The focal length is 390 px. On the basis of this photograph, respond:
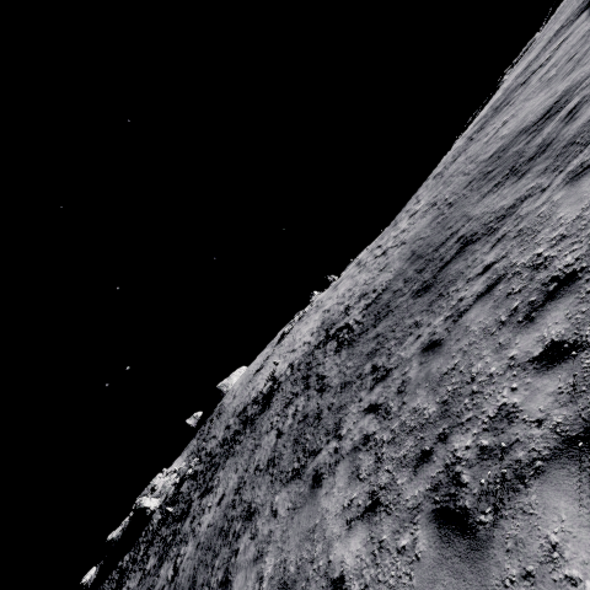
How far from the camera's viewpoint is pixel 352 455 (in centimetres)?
823

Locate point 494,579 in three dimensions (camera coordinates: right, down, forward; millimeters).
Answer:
(1509, 2112, 3015)

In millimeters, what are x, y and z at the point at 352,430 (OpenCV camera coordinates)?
(1373, 3098, 9309)

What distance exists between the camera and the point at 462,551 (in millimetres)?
3543

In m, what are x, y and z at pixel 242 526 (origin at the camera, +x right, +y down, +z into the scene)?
(-1.49, 6.93, 12.73)

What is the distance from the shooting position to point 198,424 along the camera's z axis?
61517mm

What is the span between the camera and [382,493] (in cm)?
590

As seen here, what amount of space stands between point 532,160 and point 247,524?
1318 cm

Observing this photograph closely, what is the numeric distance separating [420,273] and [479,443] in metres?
9.44

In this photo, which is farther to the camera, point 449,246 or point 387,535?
point 449,246

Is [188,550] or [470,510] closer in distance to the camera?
[470,510]

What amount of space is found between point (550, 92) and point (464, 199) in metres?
4.77

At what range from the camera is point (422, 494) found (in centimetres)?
479

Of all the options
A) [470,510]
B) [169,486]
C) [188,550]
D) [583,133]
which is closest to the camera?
[470,510]

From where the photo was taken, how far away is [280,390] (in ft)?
78.5

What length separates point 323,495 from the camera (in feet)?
26.9

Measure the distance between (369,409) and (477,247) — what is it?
15.4 ft

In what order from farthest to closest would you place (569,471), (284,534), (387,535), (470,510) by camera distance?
1. (284,534)
2. (387,535)
3. (470,510)
4. (569,471)

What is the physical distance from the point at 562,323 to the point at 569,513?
198 centimetres

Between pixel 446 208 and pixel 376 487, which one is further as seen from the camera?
pixel 446 208

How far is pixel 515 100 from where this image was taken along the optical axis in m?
19.0

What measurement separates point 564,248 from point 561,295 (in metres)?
0.96

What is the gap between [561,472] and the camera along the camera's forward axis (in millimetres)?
2942
